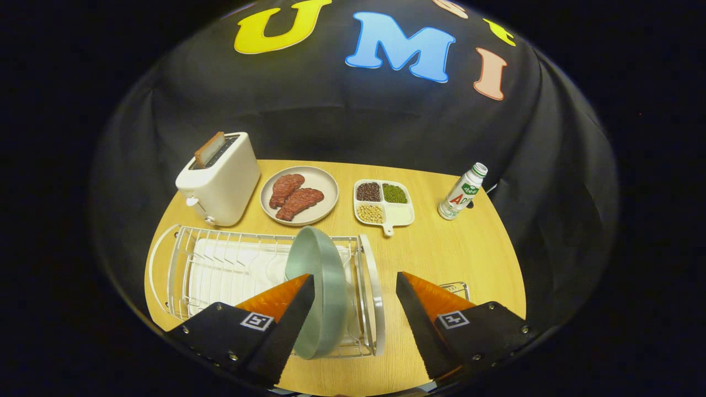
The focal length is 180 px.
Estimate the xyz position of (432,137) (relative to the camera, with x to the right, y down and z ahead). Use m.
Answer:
(0.297, -0.308, 0.624)

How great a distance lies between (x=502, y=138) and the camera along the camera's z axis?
0.590 m

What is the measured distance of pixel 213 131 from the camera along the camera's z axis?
465 mm

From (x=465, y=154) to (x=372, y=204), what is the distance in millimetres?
567

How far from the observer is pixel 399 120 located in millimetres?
565

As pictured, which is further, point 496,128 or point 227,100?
point 496,128

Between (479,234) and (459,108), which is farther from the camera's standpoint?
(459,108)

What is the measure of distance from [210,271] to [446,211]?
0.627 metres

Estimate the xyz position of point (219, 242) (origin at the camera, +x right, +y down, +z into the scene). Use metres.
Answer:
(-0.324, 0.101, 0.327)

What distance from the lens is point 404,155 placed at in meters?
0.696

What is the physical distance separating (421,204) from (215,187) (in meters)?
0.539

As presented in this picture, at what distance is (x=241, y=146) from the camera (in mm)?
360

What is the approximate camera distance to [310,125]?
1.807ft

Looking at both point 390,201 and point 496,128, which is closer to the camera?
point 390,201

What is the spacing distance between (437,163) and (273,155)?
27.37 inches

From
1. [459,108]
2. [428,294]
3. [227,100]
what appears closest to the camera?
[428,294]

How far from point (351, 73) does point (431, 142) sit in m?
0.432

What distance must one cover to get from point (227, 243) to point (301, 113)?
1.635 feet

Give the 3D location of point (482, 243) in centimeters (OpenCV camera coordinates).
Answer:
(37.3, 12.9, 43.3)

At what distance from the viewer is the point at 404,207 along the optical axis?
1.584 feet

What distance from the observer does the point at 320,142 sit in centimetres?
61.6

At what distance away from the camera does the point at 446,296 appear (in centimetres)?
9.6

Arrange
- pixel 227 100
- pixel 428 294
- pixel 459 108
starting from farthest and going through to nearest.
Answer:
pixel 459 108
pixel 227 100
pixel 428 294
